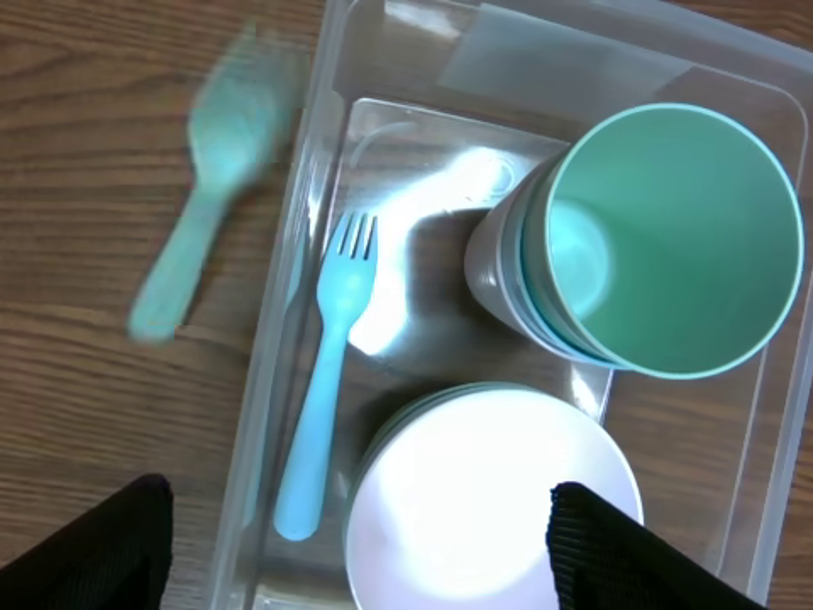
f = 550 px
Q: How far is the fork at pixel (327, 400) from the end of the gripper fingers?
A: 157 mm.
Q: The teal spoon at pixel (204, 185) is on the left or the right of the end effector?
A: Left, that's it.
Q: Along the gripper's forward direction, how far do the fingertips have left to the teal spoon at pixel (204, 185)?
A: Estimated 191 mm.
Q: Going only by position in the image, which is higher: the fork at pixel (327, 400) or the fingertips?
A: The fork at pixel (327, 400) is higher in the image.
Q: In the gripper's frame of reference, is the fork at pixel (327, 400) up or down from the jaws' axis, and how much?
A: It's 77 mm down in the gripper's frame.
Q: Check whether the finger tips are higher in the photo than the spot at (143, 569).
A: Yes.
